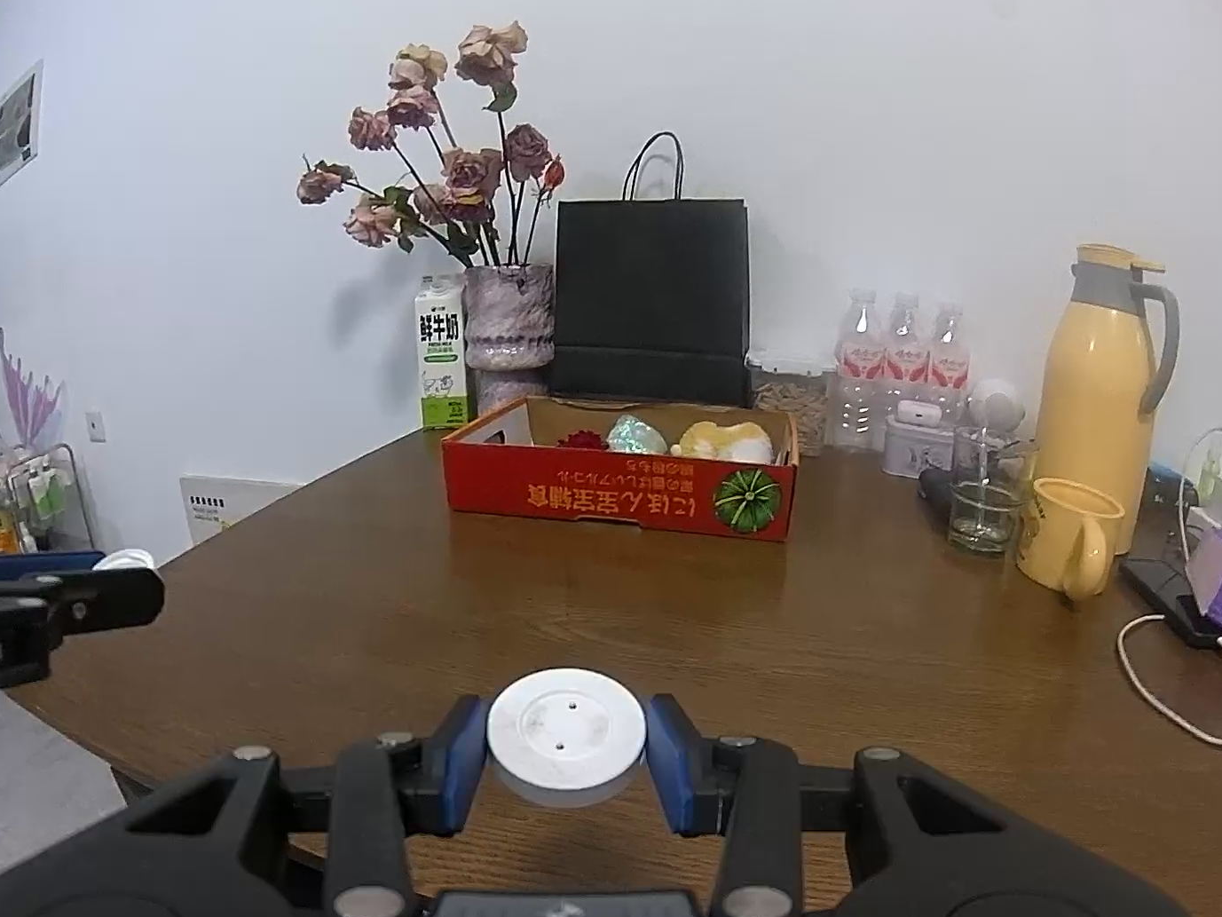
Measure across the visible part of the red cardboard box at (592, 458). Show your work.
Physical size ≈ 32.3 cm
Edges: (442, 445), (794, 477)
Size in pixels = √((794 − 442)² + (477 − 445)²) = 353 px
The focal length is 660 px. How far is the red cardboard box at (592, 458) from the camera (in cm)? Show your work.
Depth = focal length × physical size / size in pixels = 660 × 32.3 / 353 = 60.4 cm
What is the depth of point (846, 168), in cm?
72.3
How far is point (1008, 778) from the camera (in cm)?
28.1
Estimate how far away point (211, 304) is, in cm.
116.6
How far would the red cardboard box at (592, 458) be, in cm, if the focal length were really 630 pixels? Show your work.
Depth = focal length × physical size / size in pixels = 630 × 32.3 / 353 = 57.6 cm
